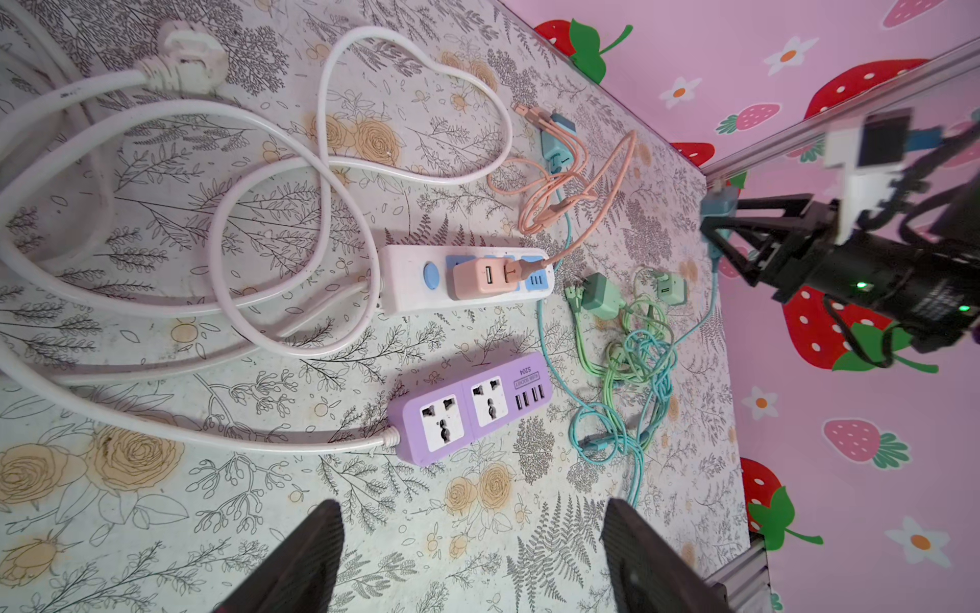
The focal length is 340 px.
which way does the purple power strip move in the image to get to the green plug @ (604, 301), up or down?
up
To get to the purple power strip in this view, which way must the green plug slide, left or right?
left
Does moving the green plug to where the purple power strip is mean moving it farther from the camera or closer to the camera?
closer
